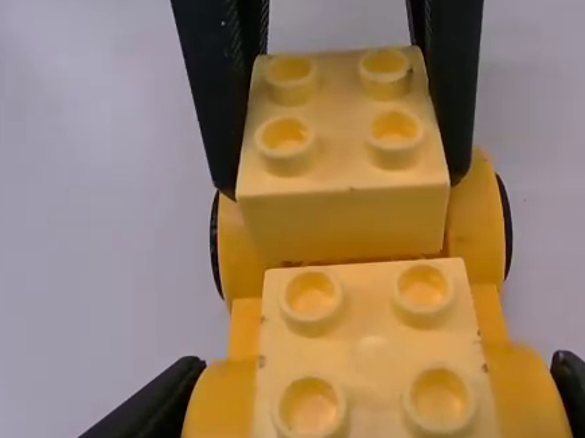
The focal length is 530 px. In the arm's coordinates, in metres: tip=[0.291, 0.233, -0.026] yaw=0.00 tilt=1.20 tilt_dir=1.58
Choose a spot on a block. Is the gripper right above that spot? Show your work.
Block: pixel (344, 182)
Going straight down, the gripper lands at: (375, 384)
Gap right in the image ≈ -0.004 m
Gap up in the image ≈ 0.018 m
Image right, in the arm's axes = (cos(yaw), sin(yaw)) = (cos(0.00), sin(0.00)) = (1.000, 0.000)
Image up, in the arm's axes = (-sin(yaw), cos(yaw)) = (0.000, 1.000)
Move = gap right × image right + gap up × image up = -0.004 × (1.000, 0.000) + 0.018 × (0.000, 1.000) = (-0.004, 0.018) m
Goal = tip + move = (0.291, 0.233) + (-0.004, 0.018) = (0.287, 0.251) m
Distance to move = √((-0.004)² + 0.018²) = 0.018 m
Lined up (within 0.02 m)? 0.018 < 0.02, so yes
